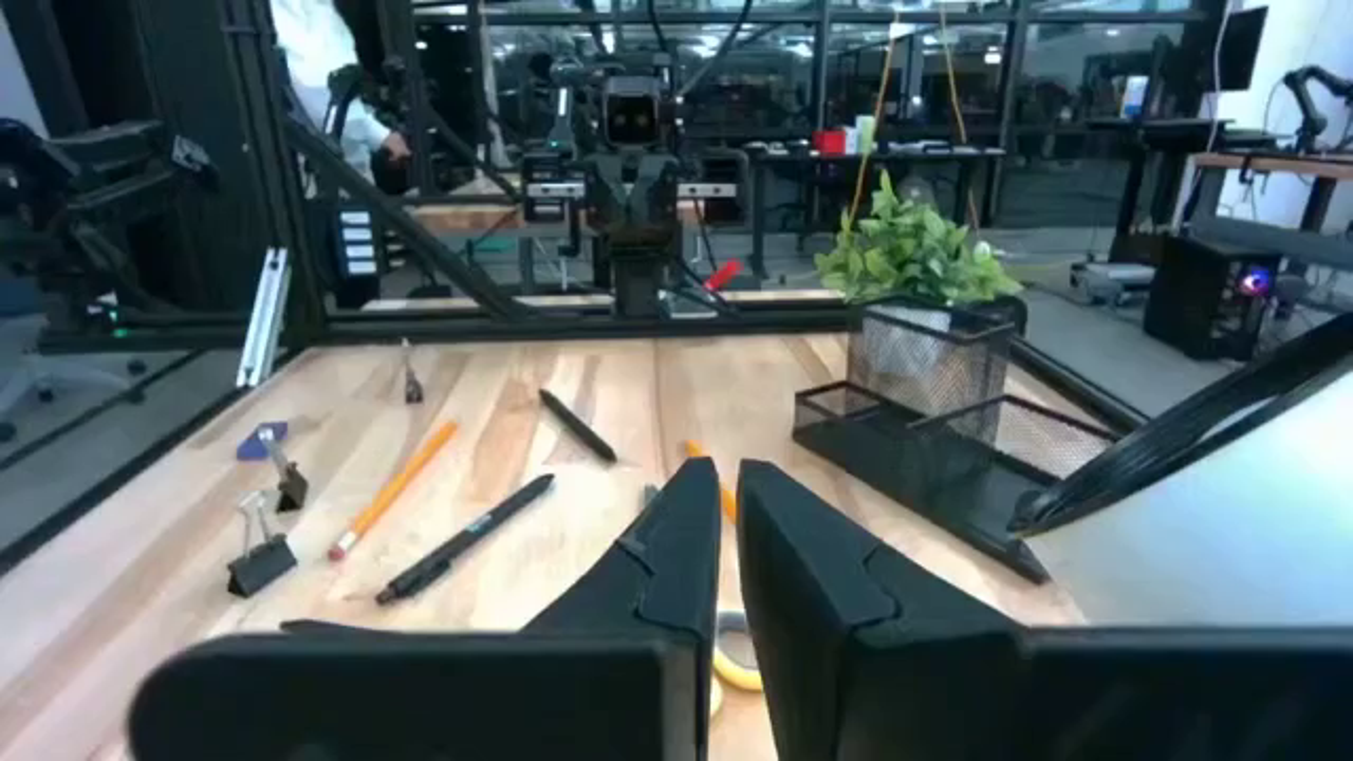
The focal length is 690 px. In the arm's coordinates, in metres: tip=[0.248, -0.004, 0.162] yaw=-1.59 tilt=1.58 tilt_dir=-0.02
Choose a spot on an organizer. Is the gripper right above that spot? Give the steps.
Organizer: at (931, 425)
Where the gripper would land: below the picture
Error right in the picture ≈ 0.144 m
Error up in the picture ≈ 0.296 m
Picture right, in the arm's axes = (cos(yaw), sin(yaw)) = (cos(-1.59), sin(-1.59)) = (-0.019, -1.000)
Picture up, in the arm's axes = (-sin(yaw), cos(yaw)) = (1.000, -0.019)
Move = error right · picture right + error up · picture up = 0.144 · (-0.019, -1.000) + 0.296 · (1.000, -0.019) = (0.293, -0.150) m
Target = tip + move = (0.248, -0.004) + (0.293, -0.150) = (0.541, -0.154) m
Length of the move = √(0.293² + (-0.150)²) = 0.329 m
Lined up (within 0.02 m)? 0.329 ≥ 0.02, so no
